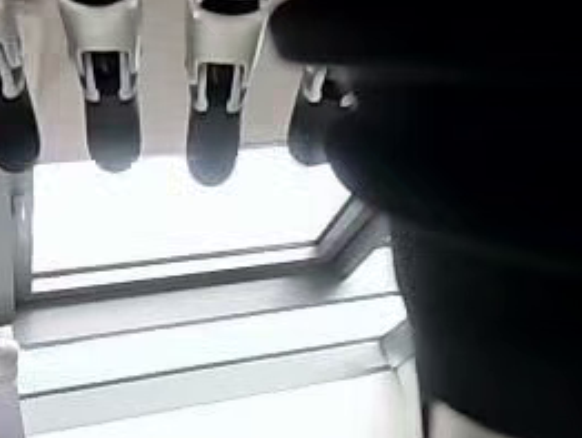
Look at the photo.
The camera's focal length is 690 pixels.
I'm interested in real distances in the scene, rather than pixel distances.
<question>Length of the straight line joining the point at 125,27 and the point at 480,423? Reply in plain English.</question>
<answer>My estimate is 11.3 cm.</answer>
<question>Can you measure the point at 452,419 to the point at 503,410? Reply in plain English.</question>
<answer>Just about 0.6 cm.</answer>
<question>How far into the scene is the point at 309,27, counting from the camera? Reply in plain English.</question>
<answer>Estimated at 6.4 cm.</answer>
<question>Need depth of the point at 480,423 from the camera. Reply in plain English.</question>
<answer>Around 6.5 cm.</answer>
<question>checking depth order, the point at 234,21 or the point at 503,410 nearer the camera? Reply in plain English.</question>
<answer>The point at 503,410 sits closer.</answer>
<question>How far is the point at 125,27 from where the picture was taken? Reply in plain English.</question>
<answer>Approximately 14.6 cm.</answer>
